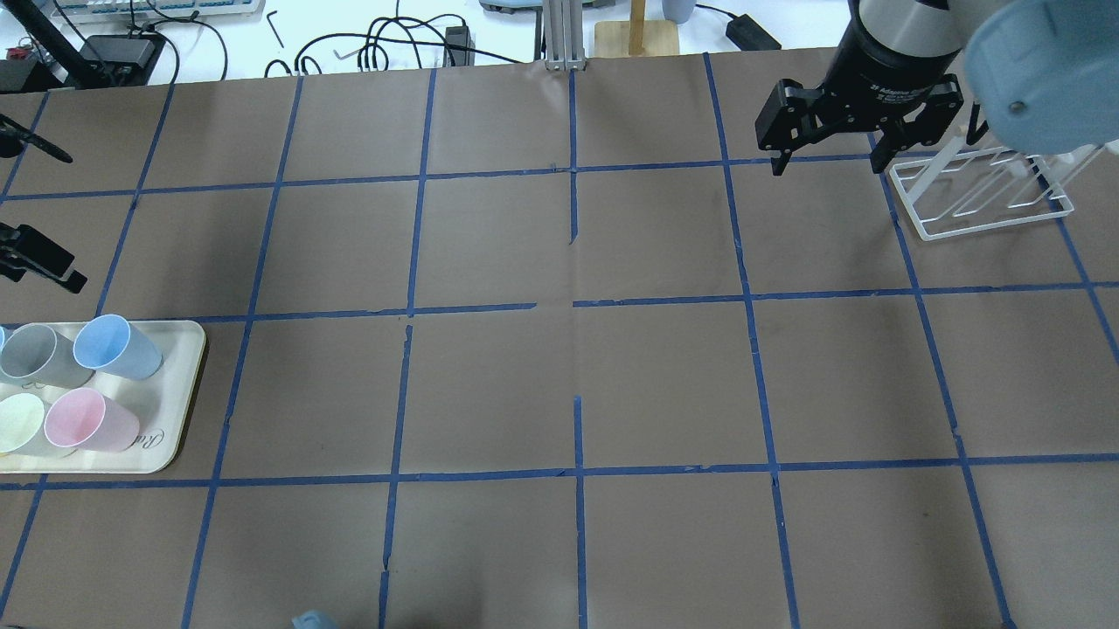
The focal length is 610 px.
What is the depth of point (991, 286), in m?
0.862
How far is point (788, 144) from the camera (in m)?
0.525
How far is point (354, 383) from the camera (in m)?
0.855
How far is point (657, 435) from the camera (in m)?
0.800
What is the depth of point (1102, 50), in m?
0.243
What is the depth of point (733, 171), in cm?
96.0
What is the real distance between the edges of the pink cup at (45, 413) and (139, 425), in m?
0.102
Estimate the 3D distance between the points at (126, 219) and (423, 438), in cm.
63.7
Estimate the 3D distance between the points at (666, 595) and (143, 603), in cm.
63.5
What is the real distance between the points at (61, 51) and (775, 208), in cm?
138.9
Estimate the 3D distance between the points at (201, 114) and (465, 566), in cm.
91.2
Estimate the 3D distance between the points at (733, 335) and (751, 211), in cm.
20.9
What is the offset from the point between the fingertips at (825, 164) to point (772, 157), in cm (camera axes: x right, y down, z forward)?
-5.7, -0.2, -2.0
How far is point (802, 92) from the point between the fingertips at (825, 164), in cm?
11.3
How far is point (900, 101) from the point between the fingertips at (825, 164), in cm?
13.6
